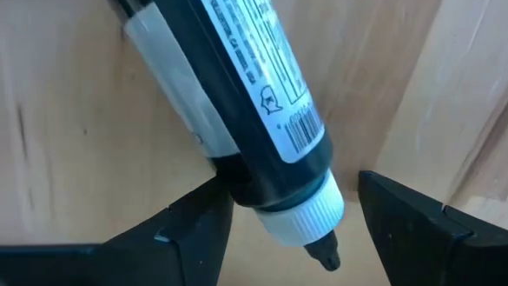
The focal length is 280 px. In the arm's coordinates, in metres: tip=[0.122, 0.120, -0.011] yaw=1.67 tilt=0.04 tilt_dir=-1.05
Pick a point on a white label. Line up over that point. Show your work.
White label: at (236, 1)
Spot straight below the gripper: (304, 186)
Error right in the picture ≈ -0.018 m
Error up in the picture ≈ 0.062 m
Picture right, in the arm's axes = (cos(yaw), sin(yaw)) = (cos(1.67), sin(1.67)) = (-0.099, 0.995)
Picture up, in the arm's axes = (-sin(yaw), cos(yaw)) = (-0.995, -0.099)
Move = error right × picture right + error up × picture up = -0.018 × (-0.099, 0.995) + 0.062 × (-0.995, -0.099) = (-0.060, -0.024) m
Target = tip + move = (0.122, 0.120) + (-0.060, -0.024) = (0.062, 0.096) m
Distance to move = √((-0.060)² + (-0.024)²) = 0.065 m
Lined up already (within 0.02 m)? 0.065 ≥ 0.02, so no
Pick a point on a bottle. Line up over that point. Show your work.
Bottle: at (203, 27)
Spot straight below the gripper: (304, 186)
Error right in the picture ≈ -0.025 m
Error up in the picture ≈ 0.057 m
Picture right, in the arm's axes = (cos(yaw), sin(yaw)) = (cos(1.67), sin(1.67)) = (-0.099, 0.995)
Picture up, in the arm's axes = (-sin(yaw), cos(yaw)) = (-0.995, -0.099)
Move = error right × picture right + error up × picture up = -0.025 × (-0.099, 0.995) + 0.057 × (-0.995, -0.099) = (-0.054, -0.031) m
Target = tip + move = (0.122, 0.120) + (-0.054, -0.031) = (0.068, 0.089) m
Distance to move = √((-0.054)² + (-0.031)²) = 0.062 m
Lined up already (within 0.02 m)? 0.062 ≥ 0.02, so no
